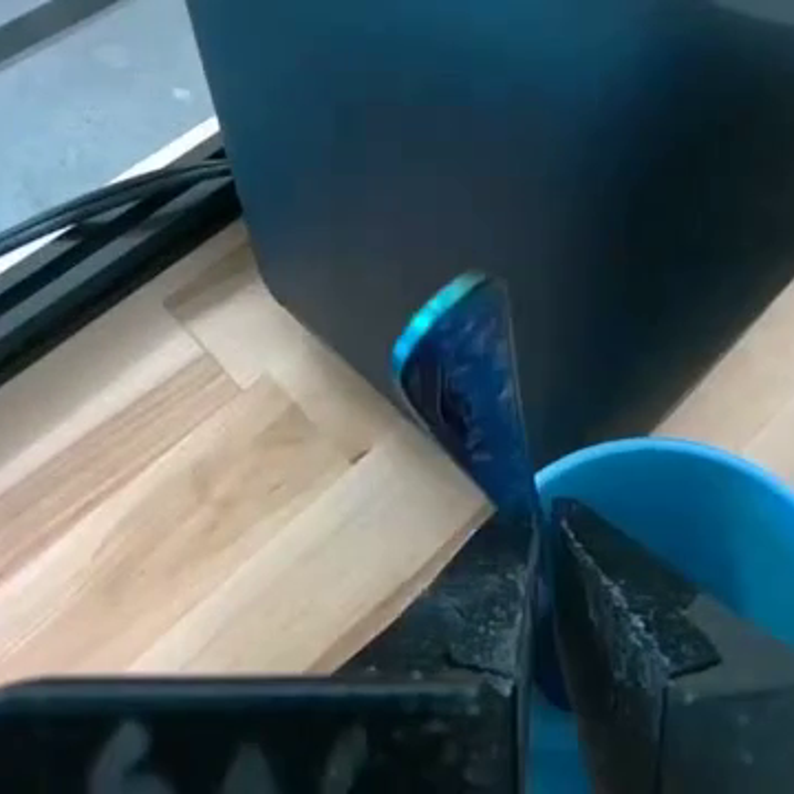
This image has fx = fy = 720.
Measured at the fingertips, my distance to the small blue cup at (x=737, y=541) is 5.7 centimeters.
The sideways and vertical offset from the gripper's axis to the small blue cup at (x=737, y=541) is 4.3 centimeters to the right and 2.1 centimeters down.
